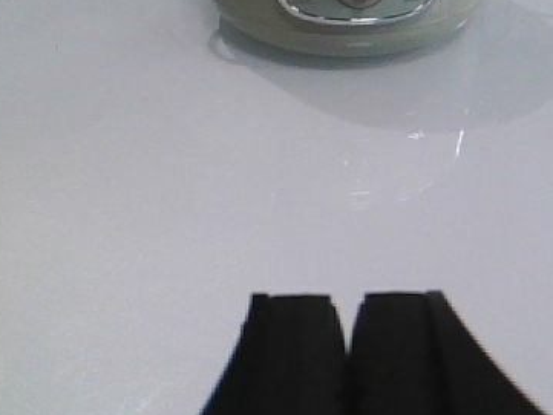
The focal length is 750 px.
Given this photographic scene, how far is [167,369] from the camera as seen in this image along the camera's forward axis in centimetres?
38.1

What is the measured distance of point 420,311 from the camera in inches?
4.29

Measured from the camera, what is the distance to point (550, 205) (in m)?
0.46

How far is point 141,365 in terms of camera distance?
1.261 ft

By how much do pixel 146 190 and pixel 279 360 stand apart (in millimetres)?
396

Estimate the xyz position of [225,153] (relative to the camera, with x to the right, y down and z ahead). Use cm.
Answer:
(-3.4, -3.6, 51.1)

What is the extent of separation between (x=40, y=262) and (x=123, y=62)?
226 millimetres

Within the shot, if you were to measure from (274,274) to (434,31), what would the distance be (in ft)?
0.85

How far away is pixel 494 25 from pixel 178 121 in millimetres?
297

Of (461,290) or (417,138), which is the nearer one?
(461,290)

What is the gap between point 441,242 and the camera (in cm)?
43.4

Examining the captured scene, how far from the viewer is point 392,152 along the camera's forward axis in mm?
505

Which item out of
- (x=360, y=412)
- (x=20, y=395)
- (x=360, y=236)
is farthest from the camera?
(x=360, y=236)

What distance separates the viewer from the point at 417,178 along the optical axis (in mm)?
482

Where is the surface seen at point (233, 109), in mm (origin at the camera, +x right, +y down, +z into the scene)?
(-32, -72, 554)

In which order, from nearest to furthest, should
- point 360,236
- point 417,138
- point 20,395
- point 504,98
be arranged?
1. point 20,395
2. point 360,236
3. point 417,138
4. point 504,98

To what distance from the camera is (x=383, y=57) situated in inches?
23.81

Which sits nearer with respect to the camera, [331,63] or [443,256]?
[443,256]

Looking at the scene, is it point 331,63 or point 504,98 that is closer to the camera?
point 504,98

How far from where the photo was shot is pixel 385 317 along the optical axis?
110 mm

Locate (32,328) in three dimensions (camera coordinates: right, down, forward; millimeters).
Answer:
(-123, 61, 406)

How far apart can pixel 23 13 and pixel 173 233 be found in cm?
33.5

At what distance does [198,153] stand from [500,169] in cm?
20.1
